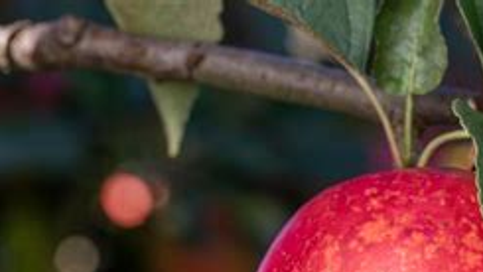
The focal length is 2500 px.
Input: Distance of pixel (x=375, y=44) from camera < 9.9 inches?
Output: no
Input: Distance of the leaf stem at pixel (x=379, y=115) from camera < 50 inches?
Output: yes
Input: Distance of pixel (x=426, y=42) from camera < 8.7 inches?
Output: no
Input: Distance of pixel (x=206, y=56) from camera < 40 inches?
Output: yes
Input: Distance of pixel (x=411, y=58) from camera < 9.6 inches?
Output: no
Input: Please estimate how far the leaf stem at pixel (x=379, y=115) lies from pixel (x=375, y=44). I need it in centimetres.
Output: approximately 1.7 centimetres
